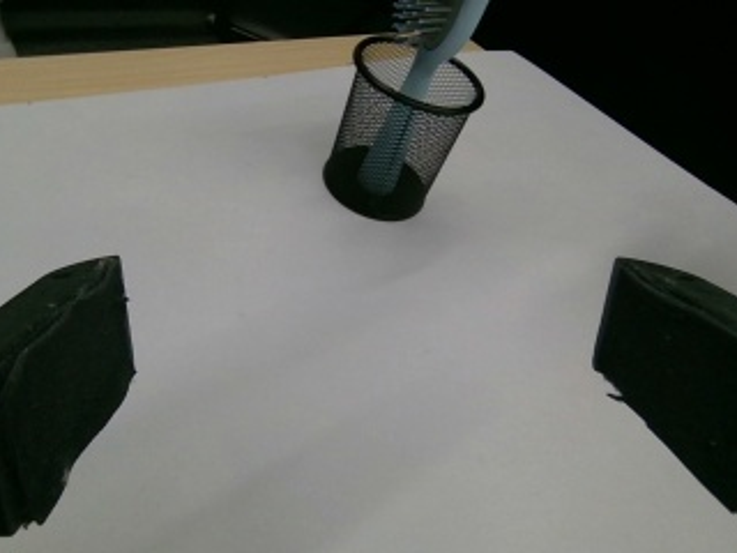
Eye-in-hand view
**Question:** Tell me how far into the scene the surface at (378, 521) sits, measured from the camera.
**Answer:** 23.2 centimetres or so.

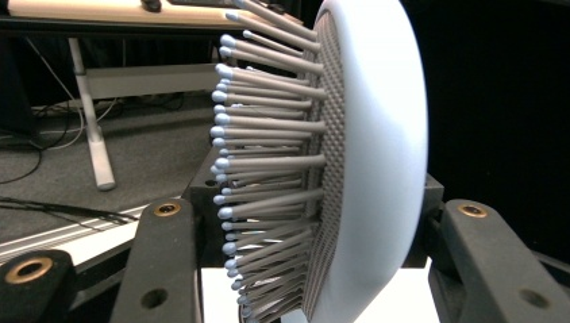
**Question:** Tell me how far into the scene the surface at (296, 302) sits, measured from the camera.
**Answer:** 9.0 centimetres or so.

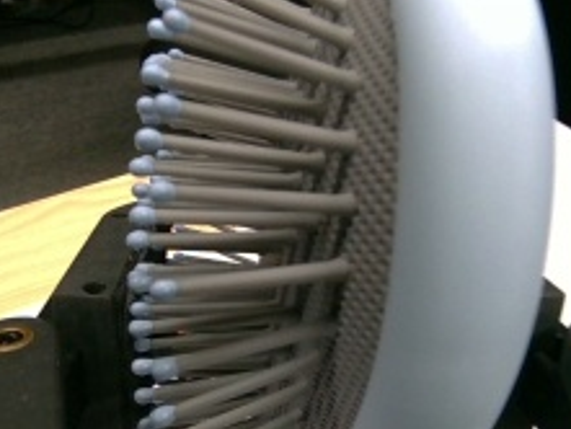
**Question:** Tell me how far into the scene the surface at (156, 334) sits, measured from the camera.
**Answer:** 7.7 centimetres or so.

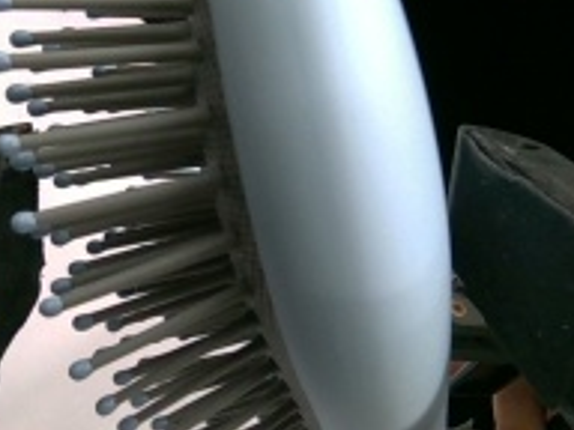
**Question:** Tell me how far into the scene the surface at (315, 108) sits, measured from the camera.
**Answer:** 6.1 centimetres or so.

